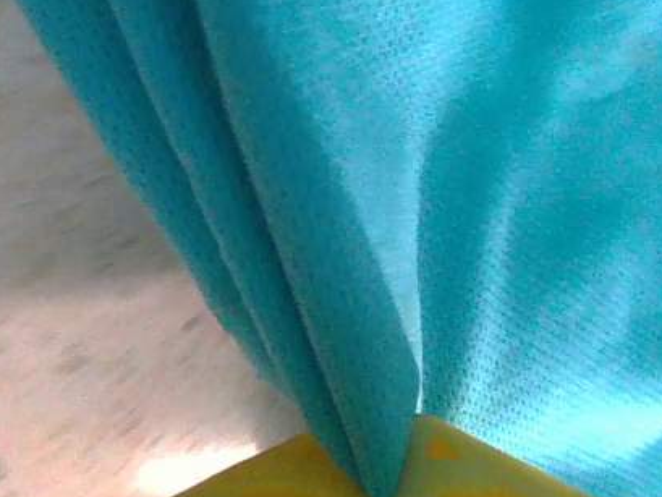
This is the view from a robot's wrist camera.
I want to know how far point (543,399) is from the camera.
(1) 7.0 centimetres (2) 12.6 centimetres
2
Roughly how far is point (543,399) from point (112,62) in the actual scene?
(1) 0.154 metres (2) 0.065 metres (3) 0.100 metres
3
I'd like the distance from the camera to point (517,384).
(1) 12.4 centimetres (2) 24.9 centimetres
1
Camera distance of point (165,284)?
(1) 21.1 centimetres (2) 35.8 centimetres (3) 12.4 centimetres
3
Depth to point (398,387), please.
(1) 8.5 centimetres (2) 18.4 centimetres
1
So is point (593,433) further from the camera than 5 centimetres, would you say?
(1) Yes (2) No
1
